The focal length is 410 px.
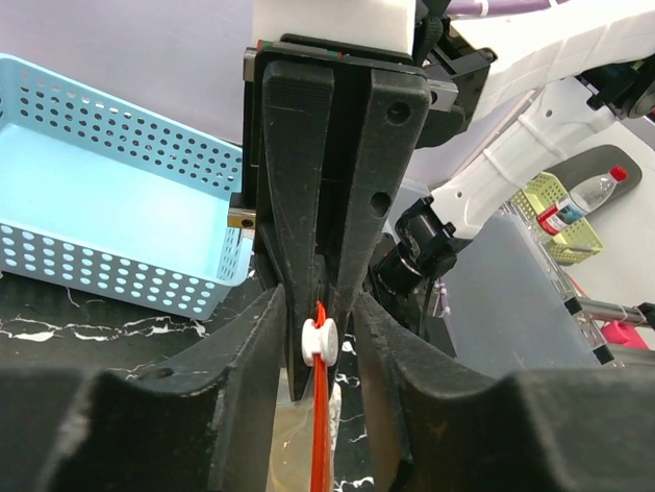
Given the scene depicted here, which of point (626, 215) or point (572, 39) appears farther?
point (626, 215)

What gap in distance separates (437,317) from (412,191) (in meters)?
0.305

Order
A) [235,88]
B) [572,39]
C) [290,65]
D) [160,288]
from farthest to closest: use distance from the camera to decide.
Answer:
[235,88] → [160,288] → [572,39] → [290,65]

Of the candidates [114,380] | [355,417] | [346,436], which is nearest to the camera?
[114,380]

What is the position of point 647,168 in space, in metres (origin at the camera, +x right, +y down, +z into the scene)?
(1.602, -0.389, 2.041)

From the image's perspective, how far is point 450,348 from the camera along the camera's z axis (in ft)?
1.895

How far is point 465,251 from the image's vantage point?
2.540 feet

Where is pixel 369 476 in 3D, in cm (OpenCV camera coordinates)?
(0.7, 3.9, 6.9)

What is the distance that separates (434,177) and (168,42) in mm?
556

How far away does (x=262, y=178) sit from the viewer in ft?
0.516

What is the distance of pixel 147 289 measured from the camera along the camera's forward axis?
1.224 ft

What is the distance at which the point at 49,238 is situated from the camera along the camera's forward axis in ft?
1.043

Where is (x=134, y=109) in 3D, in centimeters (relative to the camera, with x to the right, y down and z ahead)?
(-21.8, -15.4, 45.6)

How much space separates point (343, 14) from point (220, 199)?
428mm

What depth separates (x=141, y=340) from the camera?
1.243ft

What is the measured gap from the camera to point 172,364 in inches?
3.11

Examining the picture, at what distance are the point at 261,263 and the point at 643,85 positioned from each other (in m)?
0.375

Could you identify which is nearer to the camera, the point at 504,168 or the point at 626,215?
the point at 504,168

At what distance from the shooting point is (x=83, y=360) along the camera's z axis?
34.4 cm

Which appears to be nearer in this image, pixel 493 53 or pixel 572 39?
pixel 493 53

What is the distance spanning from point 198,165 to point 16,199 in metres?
0.195

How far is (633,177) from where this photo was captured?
206.6 centimetres

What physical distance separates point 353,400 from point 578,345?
0.820 meters
